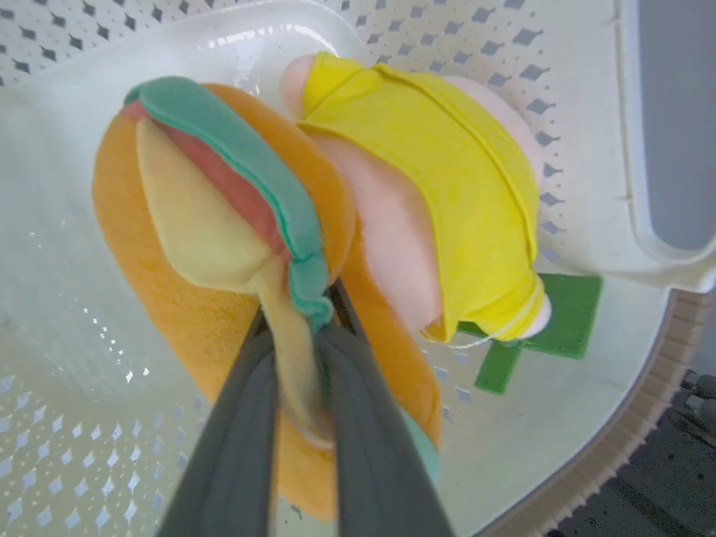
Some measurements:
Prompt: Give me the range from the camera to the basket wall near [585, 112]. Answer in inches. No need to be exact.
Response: Roughly 5 in.

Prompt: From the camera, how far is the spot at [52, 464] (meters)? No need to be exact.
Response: Roughly 0.17 m.

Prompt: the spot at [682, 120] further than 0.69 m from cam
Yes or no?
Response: No.

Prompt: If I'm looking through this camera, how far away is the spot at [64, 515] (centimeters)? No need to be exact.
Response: Roughly 15 cm.

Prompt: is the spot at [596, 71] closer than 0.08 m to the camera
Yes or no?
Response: No.

